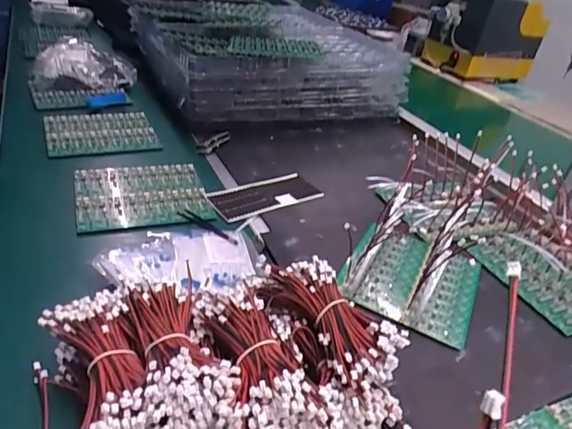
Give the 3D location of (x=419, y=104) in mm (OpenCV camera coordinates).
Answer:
(453, -373, 1552)

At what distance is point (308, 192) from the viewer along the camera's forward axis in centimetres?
81.3

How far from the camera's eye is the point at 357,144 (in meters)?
1.015

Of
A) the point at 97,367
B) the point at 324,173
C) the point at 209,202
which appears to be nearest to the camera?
the point at 97,367

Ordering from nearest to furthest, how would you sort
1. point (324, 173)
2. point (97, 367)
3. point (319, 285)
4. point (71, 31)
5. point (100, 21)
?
point (97, 367) < point (319, 285) < point (324, 173) < point (71, 31) < point (100, 21)

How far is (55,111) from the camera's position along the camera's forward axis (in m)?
0.925

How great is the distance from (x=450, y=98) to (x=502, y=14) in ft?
1.013

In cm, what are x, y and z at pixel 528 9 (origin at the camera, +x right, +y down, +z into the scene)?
(76.3, -64.7, 143.9)

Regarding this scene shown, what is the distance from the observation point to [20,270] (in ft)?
1.797

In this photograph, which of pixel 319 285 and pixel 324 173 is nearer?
pixel 319 285

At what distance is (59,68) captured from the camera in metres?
0.991

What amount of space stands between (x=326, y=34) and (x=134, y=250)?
0.907 meters

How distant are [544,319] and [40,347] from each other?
0.610 meters

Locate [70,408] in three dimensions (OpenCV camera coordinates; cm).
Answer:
(-20.0, 17.9, 42.2)

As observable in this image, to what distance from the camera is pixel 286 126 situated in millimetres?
1012

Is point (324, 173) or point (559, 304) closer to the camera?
point (559, 304)

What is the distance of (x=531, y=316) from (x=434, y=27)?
1.276 metres

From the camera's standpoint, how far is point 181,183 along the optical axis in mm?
785

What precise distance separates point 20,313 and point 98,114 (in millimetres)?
557

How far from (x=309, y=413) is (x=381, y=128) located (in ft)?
2.716

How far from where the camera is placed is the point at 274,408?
356 millimetres

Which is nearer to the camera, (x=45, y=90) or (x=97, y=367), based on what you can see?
(x=97, y=367)

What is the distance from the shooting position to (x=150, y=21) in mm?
1134
